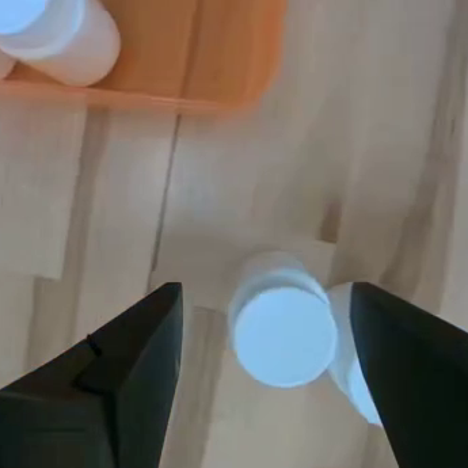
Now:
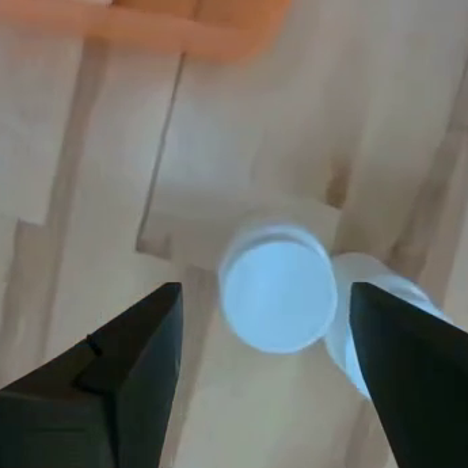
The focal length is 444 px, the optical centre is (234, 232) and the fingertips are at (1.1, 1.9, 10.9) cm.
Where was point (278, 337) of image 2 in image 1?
[286, 372]
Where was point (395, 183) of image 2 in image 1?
[384, 213]
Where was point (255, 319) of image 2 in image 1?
[264, 358]
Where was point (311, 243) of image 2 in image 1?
[310, 285]
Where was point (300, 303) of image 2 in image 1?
[304, 342]
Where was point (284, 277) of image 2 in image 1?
[287, 318]
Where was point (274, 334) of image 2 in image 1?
[282, 373]
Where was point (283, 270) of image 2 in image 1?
[287, 312]
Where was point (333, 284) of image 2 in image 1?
[332, 321]
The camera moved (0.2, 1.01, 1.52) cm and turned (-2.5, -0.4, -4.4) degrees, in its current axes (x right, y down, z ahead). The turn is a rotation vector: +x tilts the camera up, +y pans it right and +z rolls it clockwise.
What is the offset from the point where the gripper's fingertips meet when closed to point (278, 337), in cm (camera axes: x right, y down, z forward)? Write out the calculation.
Match in image 1: (286, 372)
Lens distortion: small
With the camera's turn undone = (286, 372) rotated by (2.5, 0.4, 4.4) degrees = (278, 355)
Shift in y = 355 − 337 = 18 px
Pixels from centre = 355 − 232 = 123 px
Depth = (focal length × move down − pixels from centre × move ahead) / shift = (444 × 1.01 − 123 × 1.52) / 18 = (448.44 − 186.96) / 18 = 261.48 / 18 = 14.5 cm
Right of the camera = (x − centre x) × depth / focal length = (278 − 234) × 14.5 / 444 = 1.4 cm
Down from the camera = (y − centre y) × depth / focal length = (337 − 232) × 14.5 / 444 = 3.4 cm
Offset = (right, down, depth) − fingertips = (1.4, 3.4, 14.5) − (1.1, 1.9, 10.9) = (0.3, 1.5, 3.6) cm
Between the fingers? no
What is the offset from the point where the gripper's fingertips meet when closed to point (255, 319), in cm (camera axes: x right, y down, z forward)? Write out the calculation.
Match in image 1: (264, 358)
Lens distortion: small
With the camera's turn undone = (264, 358) rotated by (2.5, 0.4, 4.4) degrees = (258, 339)
Shift in y = 339 − 319 = 20 px
Pixels from centre = 339 − 232 = 107 px
Depth = (focal length × move down − pixels from centre × move ahead) / shift = (444 × 1.01 − 107 × 1.52) / 20 = (448.44 − 162.64) / 20 = 285.8 / 20 = 14.3 cm
Right of the camera = (x − centre x) × depth / focal length = (255 − 234) × 14.3 / 444 = 0.7 cm
Down from the camera = (y − centre y) × depth / focal length = (319 − 232) × 14.3 / 444 = 2.8 cm
Offset = (right, down, depth) − fingertips = (0.7, 2.8, 14.3) − (1.1, 1.9, 10.9) = (-0.4, 0.9, 3.4) cm
Between the fingers? no
